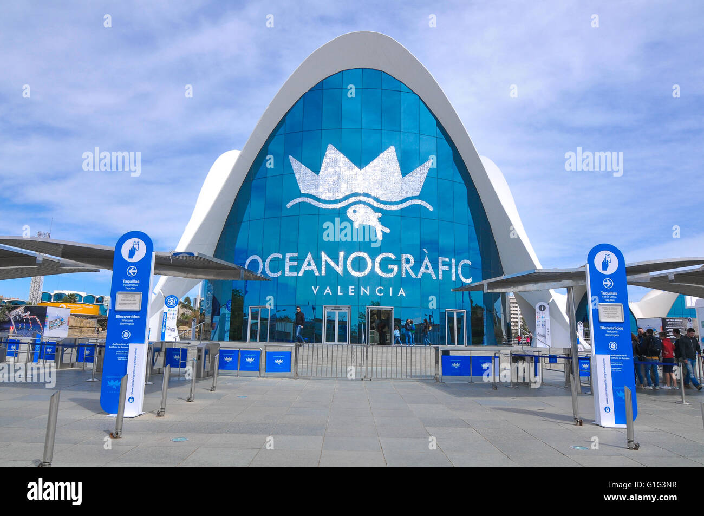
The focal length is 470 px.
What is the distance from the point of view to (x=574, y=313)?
1224 cm

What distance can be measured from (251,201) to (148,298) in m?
23.3

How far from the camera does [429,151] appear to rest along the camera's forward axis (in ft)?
104

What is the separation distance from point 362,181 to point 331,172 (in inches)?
82.5

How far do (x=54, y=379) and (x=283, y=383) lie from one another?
6977 millimetres

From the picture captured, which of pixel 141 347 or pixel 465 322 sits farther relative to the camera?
pixel 465 322

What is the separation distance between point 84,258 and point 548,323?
2364 cm

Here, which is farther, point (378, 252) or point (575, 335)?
point (378, 252)

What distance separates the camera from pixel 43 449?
20.7 feet

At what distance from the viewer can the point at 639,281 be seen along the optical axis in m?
12.8

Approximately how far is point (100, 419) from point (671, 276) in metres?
13.7

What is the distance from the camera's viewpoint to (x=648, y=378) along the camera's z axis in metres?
15.5

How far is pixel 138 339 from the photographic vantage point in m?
9.00

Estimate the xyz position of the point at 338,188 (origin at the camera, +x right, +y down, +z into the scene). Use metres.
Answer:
(-0.89, -4.45, 30.08)

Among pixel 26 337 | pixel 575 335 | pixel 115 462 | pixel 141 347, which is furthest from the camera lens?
pixel 26 337

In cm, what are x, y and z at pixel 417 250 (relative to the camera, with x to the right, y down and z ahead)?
(411, -48, 2953)

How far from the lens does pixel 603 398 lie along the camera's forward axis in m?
8.72

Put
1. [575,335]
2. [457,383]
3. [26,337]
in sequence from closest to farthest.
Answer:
[575,335]
[457,383]
[26,337]

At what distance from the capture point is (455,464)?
5.96 meters

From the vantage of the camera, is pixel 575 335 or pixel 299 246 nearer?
pixel 575 335

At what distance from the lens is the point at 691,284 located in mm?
13930

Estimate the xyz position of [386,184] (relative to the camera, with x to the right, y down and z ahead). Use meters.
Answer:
(2.24, -4.70, 30.14)

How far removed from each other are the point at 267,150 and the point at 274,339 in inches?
513
